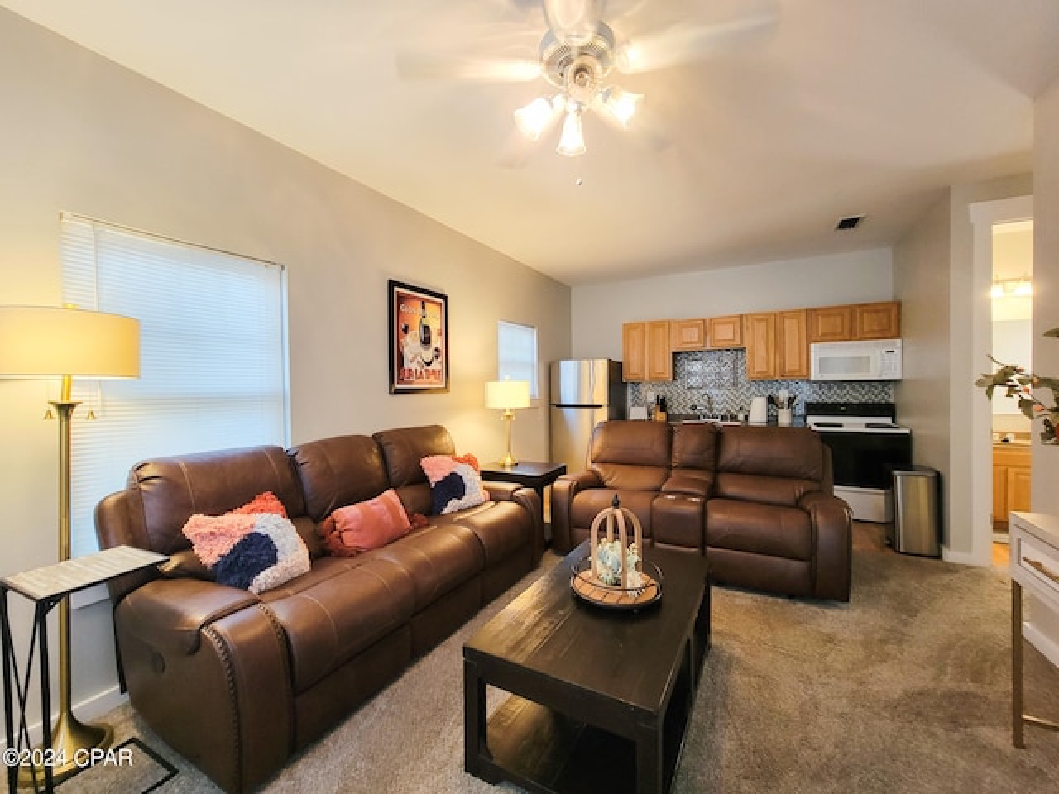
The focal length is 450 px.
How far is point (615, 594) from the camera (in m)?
1.75
